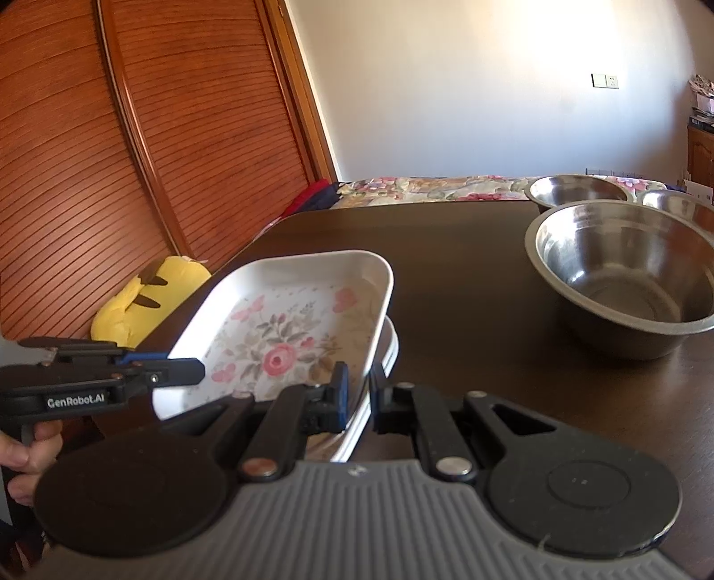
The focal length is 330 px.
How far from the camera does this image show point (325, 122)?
88.92 inches

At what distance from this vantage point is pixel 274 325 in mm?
209

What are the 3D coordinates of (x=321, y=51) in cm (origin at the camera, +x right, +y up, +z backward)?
(-26.5, 172.5, -189.6)

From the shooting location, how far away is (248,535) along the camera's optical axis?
0.039 meters

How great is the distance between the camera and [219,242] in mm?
1026

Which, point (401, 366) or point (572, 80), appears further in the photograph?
point (572, 80)

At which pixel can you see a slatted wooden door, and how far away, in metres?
(134, 156), 0.725 metres

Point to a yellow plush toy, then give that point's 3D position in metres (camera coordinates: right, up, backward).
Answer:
(147, 295), at (-0.529, -0.006, -0.709)

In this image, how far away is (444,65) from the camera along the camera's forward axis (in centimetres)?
165.4

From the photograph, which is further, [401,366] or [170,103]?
[170,103]

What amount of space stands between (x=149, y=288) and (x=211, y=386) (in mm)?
686

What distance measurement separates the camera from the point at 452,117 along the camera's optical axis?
1848 millimetres

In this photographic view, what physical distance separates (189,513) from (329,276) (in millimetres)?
188

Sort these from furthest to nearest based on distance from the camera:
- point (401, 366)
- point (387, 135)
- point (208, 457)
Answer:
point (387, 135)
point (401, 366)
point (208, 457)

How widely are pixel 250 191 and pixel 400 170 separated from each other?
141.5 centimetres

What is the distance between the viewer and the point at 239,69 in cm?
96.7

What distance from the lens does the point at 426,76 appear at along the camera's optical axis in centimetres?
174.6

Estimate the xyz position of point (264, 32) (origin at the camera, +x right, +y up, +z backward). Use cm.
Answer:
(-39.3, 108.0, -101.6)

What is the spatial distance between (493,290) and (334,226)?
288 mm

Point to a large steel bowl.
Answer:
[625, 277]
